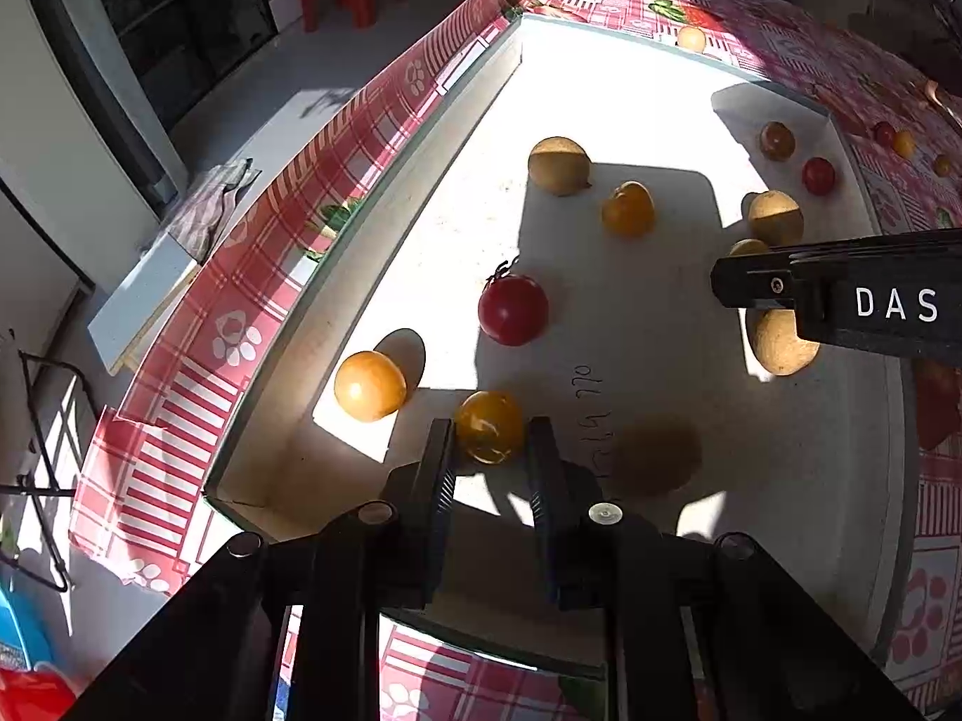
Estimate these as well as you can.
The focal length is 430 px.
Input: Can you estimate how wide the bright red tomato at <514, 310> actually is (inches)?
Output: About 0.9 in.
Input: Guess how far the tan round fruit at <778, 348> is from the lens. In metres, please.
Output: The camera is 0.126 m from the tan round fruit at <778, 348>.
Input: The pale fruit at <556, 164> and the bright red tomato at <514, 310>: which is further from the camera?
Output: It's the pale fruit.
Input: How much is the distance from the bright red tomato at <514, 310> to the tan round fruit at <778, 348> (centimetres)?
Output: I get 9.3 cm.
